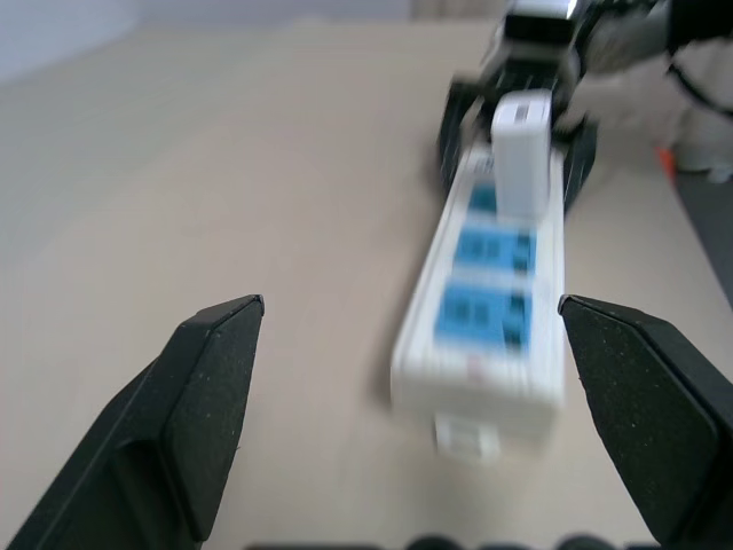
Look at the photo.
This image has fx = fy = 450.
> Which is nearest the camera out of pixel (638, 218) and pixel (383, 403)?
(A) pixel (638, 218)
(B) pixel (383, 403)
B
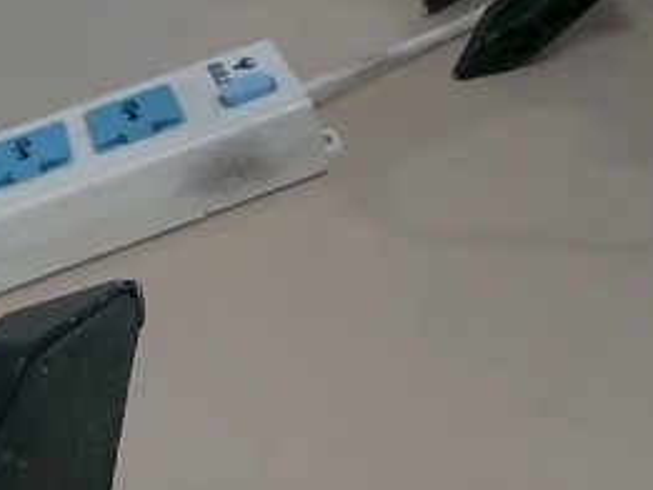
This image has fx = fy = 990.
> Which is nearest the camera out of pixel (431, 168) and pixel (18, 423)?
(A) pixel (431, 168)
(B) pixel (18, 423)
B
